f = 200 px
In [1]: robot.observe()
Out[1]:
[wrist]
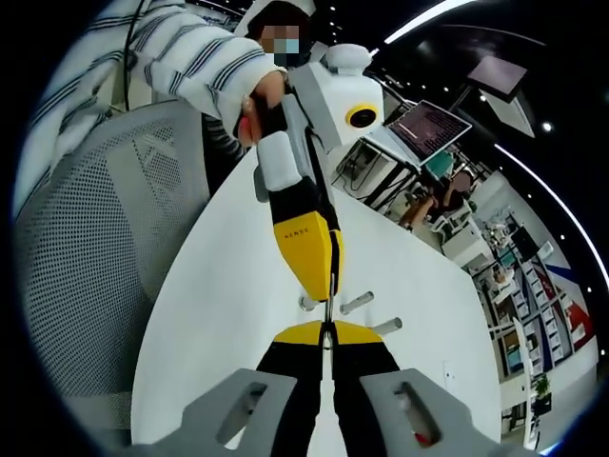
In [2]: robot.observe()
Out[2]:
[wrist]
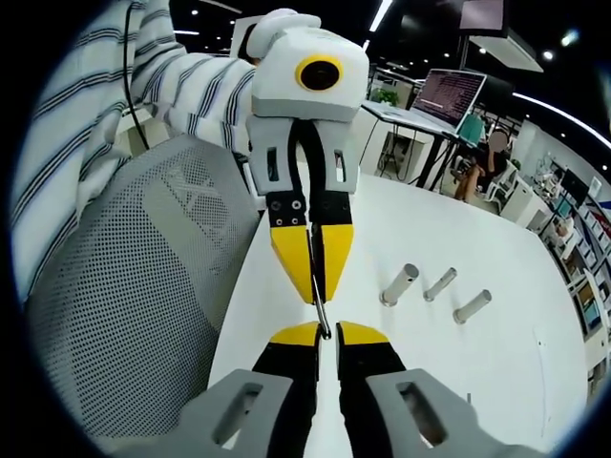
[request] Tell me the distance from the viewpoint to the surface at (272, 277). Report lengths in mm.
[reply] 245mm
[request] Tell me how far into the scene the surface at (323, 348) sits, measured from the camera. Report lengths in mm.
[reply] 188mm
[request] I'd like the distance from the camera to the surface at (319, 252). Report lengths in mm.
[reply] 122mm
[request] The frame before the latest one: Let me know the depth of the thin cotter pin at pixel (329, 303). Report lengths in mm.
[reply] 118mm
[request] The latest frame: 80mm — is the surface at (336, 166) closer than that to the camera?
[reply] no
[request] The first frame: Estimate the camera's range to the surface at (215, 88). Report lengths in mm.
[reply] 127mm
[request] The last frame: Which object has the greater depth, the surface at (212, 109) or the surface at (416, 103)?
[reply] the surface at (416, 103)
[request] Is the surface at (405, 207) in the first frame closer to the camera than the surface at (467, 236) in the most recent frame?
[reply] no
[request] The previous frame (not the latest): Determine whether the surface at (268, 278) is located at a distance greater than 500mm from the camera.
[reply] no
